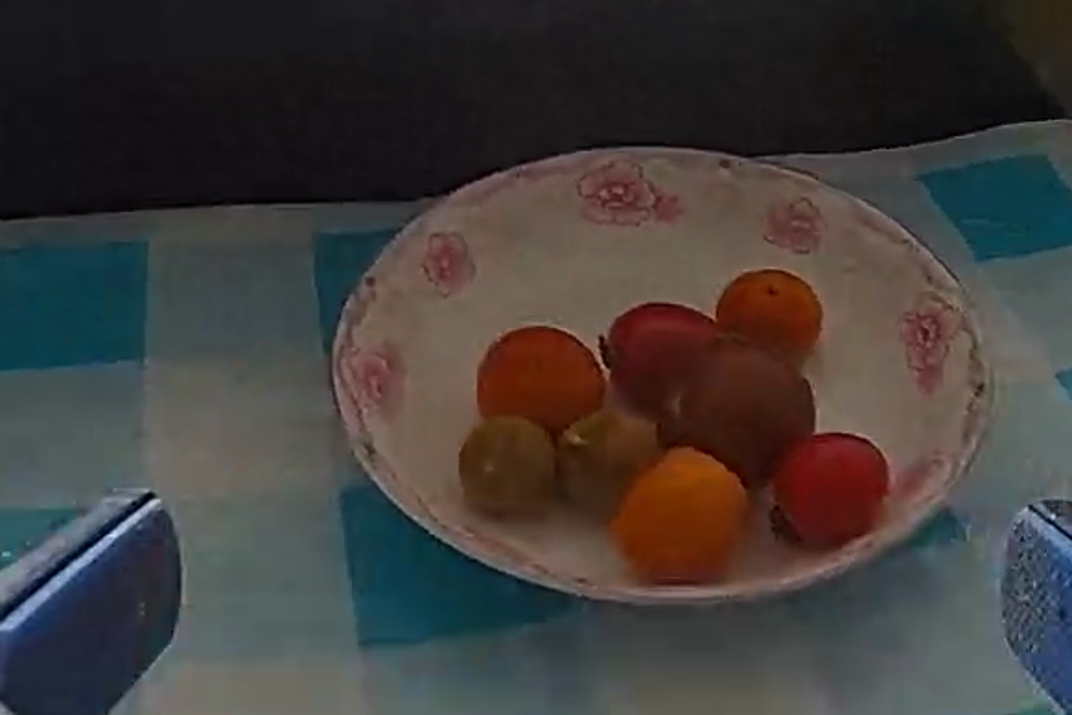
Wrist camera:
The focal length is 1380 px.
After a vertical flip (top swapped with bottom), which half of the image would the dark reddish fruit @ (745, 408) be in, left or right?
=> right
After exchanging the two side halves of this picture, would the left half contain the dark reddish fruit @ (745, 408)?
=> yes
